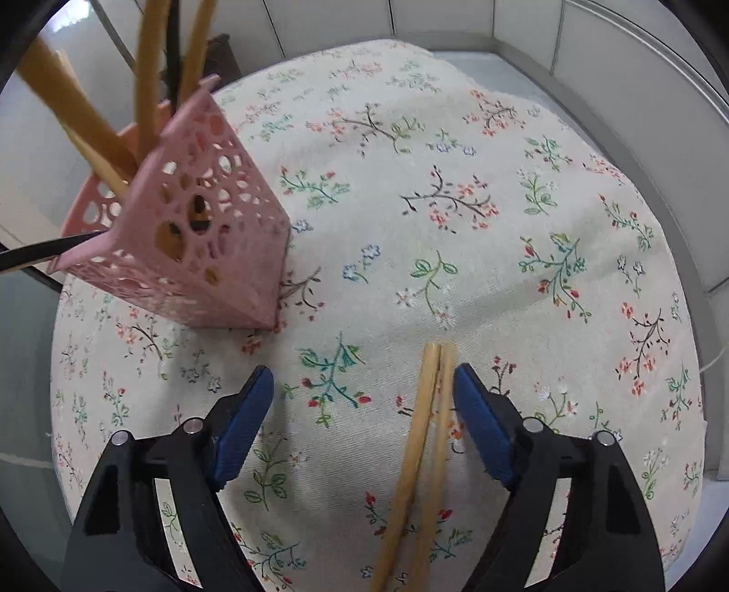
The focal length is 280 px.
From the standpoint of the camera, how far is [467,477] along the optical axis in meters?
0.10

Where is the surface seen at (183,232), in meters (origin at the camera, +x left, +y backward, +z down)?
(0.058, -0.075, -0.021)

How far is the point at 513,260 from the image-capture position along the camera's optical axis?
129 millimetres

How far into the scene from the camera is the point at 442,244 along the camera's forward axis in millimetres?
141

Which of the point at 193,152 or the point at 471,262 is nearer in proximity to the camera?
the point at 193,152

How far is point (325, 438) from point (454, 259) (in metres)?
0.11

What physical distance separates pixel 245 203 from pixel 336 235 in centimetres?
5.7

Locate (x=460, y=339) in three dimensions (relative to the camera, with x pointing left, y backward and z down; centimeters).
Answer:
(-4.4, -12.2, 1.9)

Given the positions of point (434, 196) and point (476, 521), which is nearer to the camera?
point (476, 521)

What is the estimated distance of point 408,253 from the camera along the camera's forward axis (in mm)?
142

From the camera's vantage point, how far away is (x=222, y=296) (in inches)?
3.87

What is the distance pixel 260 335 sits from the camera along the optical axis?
0.14 metres

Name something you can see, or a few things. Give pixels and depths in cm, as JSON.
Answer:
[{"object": "pink perforated holder", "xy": [182, 237], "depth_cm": 7.5}, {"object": "floral tablecloth", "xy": [455, 205], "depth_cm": 14.9}]

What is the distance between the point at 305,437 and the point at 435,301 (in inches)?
3.49

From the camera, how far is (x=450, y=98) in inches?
7.07

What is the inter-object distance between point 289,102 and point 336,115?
72 millimetres

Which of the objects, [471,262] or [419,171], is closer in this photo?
[471,262]

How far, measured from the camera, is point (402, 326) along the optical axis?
0.13 m
